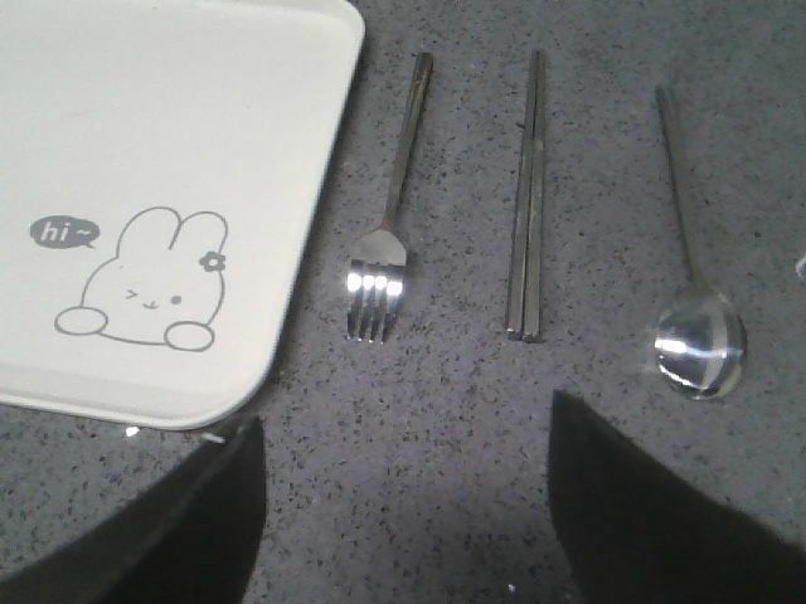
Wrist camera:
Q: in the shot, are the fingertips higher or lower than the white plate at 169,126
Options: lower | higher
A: lower
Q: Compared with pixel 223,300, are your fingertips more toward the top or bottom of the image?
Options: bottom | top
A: bottom
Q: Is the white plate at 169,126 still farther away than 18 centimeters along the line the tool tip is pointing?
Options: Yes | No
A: Yes
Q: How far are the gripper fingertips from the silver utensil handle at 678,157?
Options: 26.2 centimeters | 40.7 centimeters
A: 26.2 centimeters
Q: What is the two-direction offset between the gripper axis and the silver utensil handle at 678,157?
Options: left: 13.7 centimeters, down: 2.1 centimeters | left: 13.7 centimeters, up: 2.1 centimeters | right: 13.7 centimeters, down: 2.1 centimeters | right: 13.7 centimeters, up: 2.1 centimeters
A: right: 13.7 centimeters, up: 2.1 centimeters
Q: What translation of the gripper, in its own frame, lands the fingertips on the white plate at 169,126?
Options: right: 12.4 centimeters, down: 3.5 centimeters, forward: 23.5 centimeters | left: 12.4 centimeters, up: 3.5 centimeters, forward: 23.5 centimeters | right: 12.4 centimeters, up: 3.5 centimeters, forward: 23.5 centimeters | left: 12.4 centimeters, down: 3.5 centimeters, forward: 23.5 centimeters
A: left: 12.4 centimeters, up: 3.5 centimeters, forward: 23.5 centimeters
